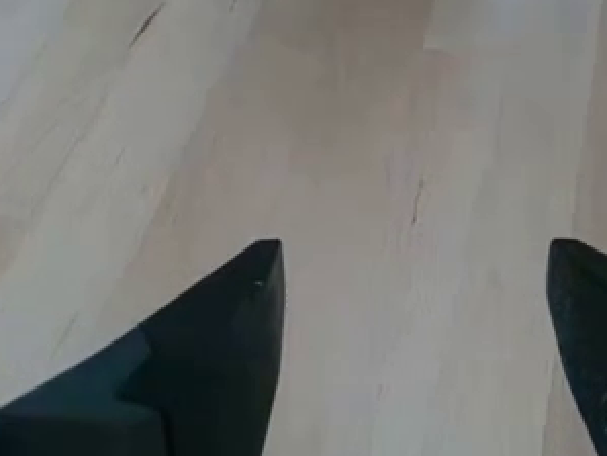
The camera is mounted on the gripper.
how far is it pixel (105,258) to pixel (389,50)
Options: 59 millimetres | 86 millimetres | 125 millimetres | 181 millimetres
181 millimetres
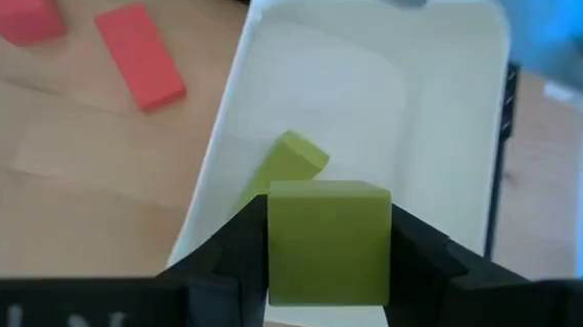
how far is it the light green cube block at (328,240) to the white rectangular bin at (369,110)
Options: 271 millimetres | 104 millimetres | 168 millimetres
168 millimetres
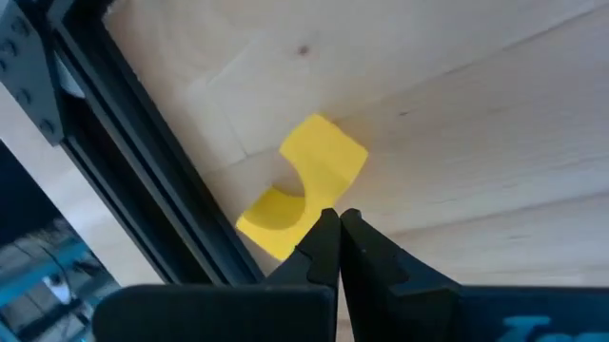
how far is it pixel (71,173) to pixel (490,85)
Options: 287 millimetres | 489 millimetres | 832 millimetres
287 millimetres
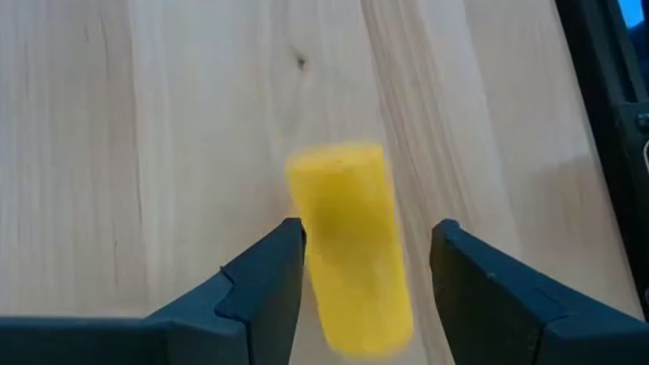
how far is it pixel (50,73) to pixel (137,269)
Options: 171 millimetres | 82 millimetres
82 millimetres
